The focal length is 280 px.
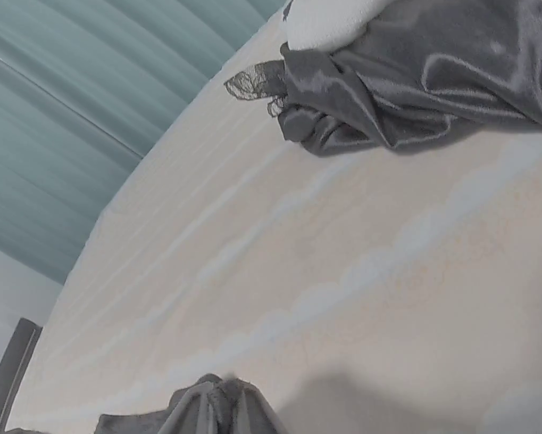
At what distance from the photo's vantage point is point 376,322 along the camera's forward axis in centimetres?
10.6

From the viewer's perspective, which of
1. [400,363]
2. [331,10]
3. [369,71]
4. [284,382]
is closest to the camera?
[400,363]

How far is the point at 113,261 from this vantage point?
0.495m

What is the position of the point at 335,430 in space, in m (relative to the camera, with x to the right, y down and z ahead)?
(0.028, 0.078, 0.087)

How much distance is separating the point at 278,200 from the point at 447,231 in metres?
0.120

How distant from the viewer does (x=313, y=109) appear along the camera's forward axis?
0.618ft

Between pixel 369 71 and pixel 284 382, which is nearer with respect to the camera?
pixel 284 382

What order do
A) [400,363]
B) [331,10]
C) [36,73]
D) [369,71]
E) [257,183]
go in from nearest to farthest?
[400,363] → [369,71] → [331,10] → [257,183] → [36,73]

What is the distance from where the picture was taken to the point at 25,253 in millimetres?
1727

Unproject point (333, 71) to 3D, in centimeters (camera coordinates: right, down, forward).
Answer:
(4.0, -8.7, 16.0)

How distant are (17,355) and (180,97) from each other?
221.2 centimetres

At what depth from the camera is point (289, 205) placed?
192 millimetres

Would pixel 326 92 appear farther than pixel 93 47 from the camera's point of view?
No

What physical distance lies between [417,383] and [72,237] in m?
2.262

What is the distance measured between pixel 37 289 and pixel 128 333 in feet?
8.096

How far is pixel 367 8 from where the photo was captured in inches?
6.29

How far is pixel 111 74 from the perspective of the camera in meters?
1.184

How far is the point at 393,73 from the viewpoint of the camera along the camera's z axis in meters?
0.136

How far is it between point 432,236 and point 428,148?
51mm

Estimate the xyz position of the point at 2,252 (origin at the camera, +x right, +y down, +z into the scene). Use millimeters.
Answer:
(-2288, 261, 1663)

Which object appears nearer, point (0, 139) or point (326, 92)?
point (326, 92)

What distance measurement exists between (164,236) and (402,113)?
0.301 metres

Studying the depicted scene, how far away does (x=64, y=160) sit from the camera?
138.1 cm
